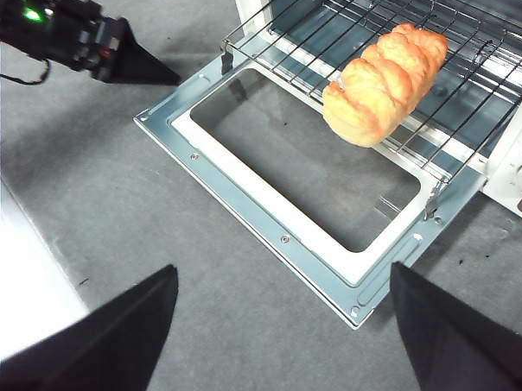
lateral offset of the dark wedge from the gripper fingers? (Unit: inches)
Left 6.0 inches.
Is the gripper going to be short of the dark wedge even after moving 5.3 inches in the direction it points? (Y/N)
Y.
